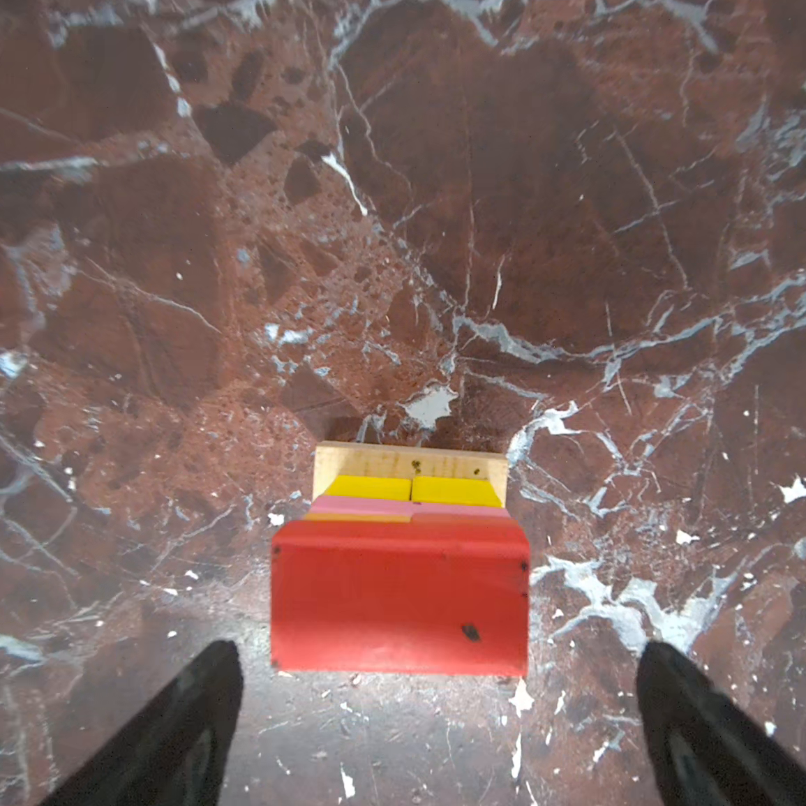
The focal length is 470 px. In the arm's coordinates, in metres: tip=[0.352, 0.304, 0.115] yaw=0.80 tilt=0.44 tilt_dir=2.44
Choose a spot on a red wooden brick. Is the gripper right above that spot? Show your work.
Red wooden brick: at (397, 596)
Going straight down, the gripper lands at: (430, 625)
Error right in the picture ~ -0.008 m
Error up in the picture ~ 0.006 m
Picture right, in the arm's axes = (cos(yaw), sin(yaw)) = (cos(0.80), sin(0.80)) = (0.697, 0.717)
Picture up, in the arm's axes = (-sin(yaw), cos(yaw)) = (-0.717, 0.697)
Move = error right * picture right + error up * picture up = -0.008 * (0.697, 0.717) + 0.006 * (-0.717, 0.697) = (-0.010, -0.002) m
Goal = tip + move = (0.352, 0.304) + (-0.010, -0.002) = (0.342, 0.302) m
Length of the move = sqrt((-0.010)**2 + (-0.002)**2) = 0.010 m
Lined up (within 0.02 m)? 0.010 < 0.02, so yes
